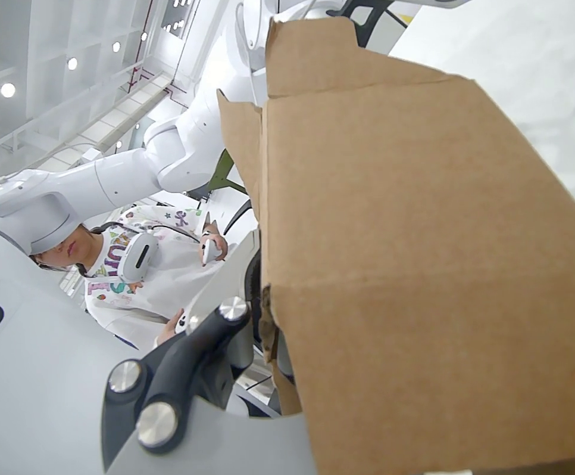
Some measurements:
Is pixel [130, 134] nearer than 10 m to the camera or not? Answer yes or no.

yes

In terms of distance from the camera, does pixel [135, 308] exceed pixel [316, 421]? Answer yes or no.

yes

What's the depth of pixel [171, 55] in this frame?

about 6.092 m

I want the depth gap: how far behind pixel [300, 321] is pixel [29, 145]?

about 4.673 m

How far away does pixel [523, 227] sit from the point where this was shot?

about 0.072 m

